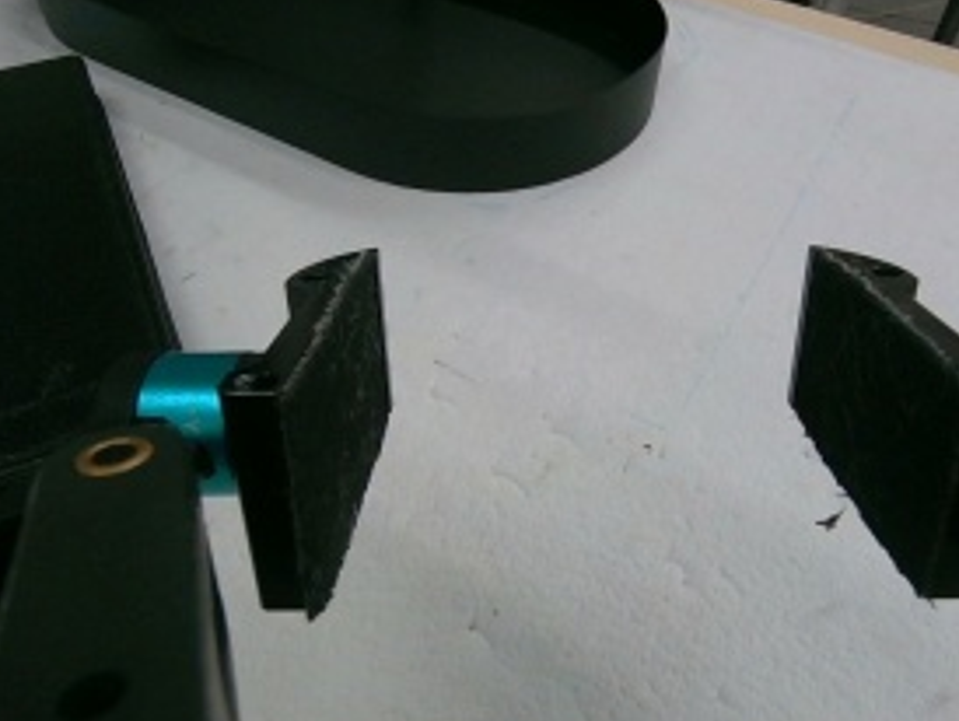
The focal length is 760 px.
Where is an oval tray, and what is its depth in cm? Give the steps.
Location: (435, 54)
Edge pixels: (99, 59), (656, 59)
Size in the image = 656 − 99 = 557 px
Actual size ≈ 22.6 cm
Depth = focal length × actual size / size in the image = 760 × 22.6 / 557 = 30.8 cm
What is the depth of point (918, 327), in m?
0.09
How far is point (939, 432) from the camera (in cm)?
7.9
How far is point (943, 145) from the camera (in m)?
0.30
